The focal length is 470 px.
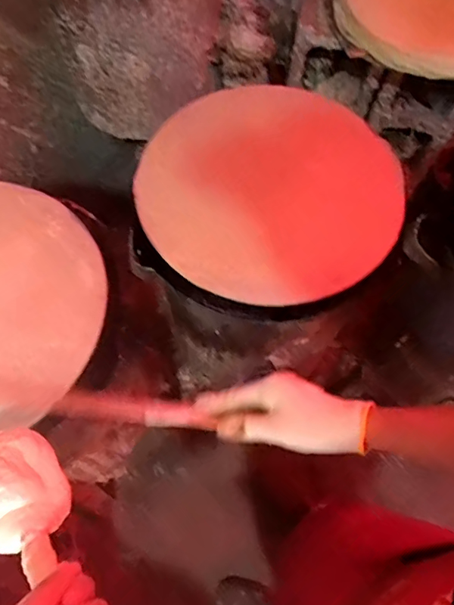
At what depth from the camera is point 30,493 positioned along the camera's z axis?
41.0cm

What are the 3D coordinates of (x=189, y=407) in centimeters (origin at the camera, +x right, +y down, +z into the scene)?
(-3.9, 11.0, 48.7)

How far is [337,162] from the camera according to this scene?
67.0 cm

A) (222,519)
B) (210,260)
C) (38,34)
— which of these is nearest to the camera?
(210,260)

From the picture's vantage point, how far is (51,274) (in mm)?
586

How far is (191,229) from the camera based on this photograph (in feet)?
2.06

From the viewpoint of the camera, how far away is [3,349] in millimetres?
543

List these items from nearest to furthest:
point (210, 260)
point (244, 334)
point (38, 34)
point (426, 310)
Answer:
point (210, 260)
point (244, 334)
point (426, 310)
point (38, 34)

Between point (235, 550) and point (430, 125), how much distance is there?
1160mm

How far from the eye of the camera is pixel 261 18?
3.243ft

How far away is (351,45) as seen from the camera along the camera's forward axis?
34.94 inches

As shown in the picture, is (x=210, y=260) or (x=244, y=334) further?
(x=244, y=334)

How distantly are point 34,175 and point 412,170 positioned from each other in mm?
1048

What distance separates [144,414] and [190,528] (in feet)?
2.98

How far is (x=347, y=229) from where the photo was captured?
0.64 m

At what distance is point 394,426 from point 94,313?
0.36 meters

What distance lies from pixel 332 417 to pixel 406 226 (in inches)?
17.96

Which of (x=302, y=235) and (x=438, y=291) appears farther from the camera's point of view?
(x=438, y=291)

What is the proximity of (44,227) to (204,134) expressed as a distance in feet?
0.89

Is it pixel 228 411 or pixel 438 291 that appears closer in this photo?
pixel 228 411

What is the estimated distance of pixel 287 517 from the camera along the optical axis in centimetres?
122.6

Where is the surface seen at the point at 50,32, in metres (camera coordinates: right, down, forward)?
(-0.411, -0.629, 1.088)

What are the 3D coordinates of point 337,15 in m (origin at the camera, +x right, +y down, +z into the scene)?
(0.219, -0.572, 0.933)
